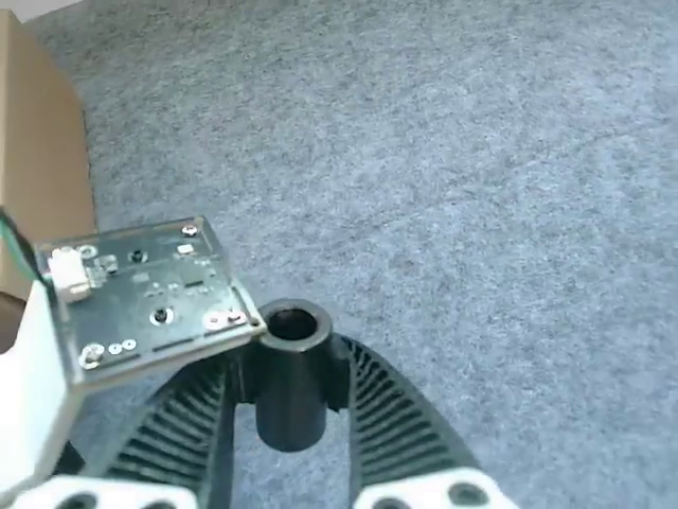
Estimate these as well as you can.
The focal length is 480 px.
Q1. In this image, which is closer: the surface at (195, 76) or the black sleeve located at (291, 387)?
A1. the black sleeve located at (291, 387)

Q2. how far is it the box wall located at (42, 139) to the black sleeve located at (291, 387)
In inches, please.
A2. ~7.9 inches

Q3. Let me know the depth of the box wall located at (42, 139). In inches, please.
A3. ~9.3 inches

